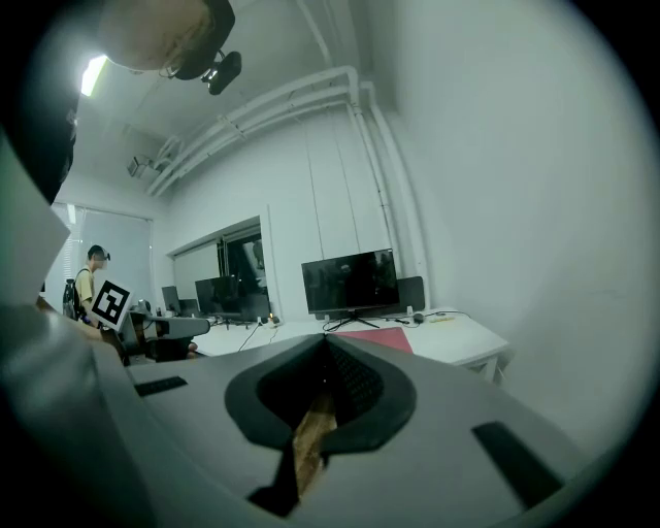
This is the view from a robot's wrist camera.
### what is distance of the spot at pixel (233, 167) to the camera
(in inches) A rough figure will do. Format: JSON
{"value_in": 63}

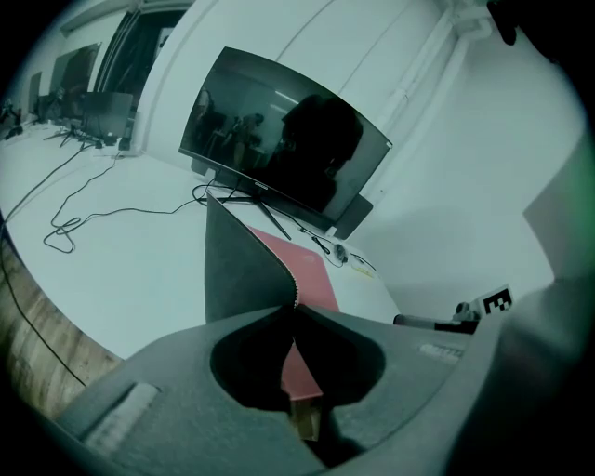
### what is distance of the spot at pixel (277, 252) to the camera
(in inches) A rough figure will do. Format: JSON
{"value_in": 16}

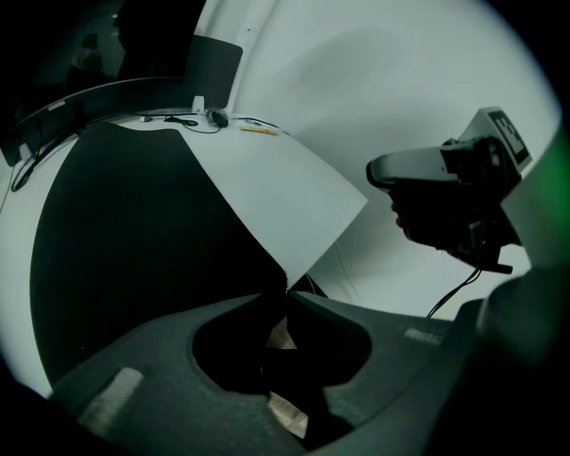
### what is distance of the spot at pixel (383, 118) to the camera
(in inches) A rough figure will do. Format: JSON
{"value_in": 13}

